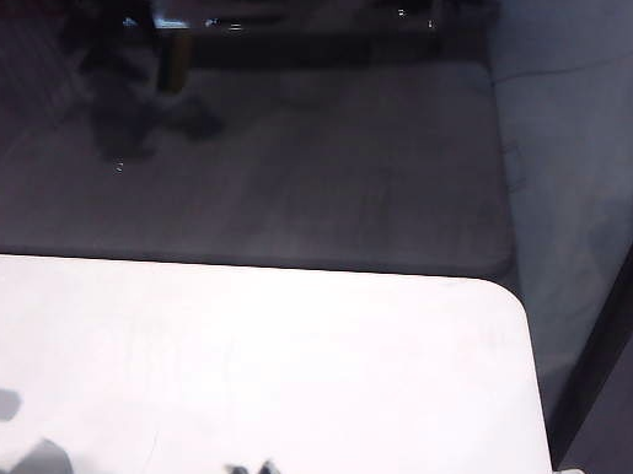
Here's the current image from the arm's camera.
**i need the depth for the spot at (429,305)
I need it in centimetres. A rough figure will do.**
The depth of the spot at (429,305) is 59 cm.

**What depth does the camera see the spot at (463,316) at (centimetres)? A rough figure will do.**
Seen from the camera, the spot at (463,316) lies at a depth of 58 cm.

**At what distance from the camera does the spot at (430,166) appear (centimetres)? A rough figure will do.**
The camera sees the spot at (430,166) at a depth of 53 cm.

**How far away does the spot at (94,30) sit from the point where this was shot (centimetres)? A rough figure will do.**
The depth of the spot at (94,30) is 47 cm.

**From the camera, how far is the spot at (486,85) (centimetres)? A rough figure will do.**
From the look of it, the spot at (486,85) is 47 cm from the camera.

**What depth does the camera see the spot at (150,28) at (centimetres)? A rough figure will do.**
The camera is separated from the spot at (150,28) by 46 cm.

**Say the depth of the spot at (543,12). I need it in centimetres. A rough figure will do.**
Along the camera's viewing axis, the spot at (543,12) is 42 cm out.

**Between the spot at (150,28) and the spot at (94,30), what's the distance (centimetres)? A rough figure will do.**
The spot at (94,30) lies at a distance from the spot at (150,28) of about 5 cm.

